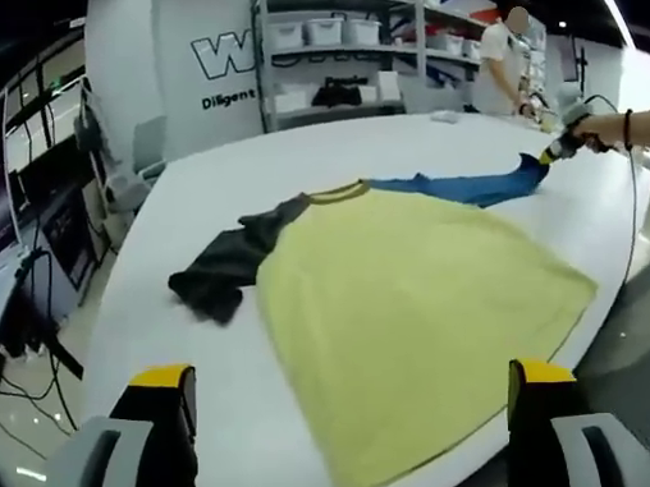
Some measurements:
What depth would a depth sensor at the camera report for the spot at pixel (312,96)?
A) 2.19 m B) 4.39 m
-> A
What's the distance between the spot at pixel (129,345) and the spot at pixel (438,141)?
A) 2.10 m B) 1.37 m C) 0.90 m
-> C
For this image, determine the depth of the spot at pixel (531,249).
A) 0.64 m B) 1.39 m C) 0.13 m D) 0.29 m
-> D
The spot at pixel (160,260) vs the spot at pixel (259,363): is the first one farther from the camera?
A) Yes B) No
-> A
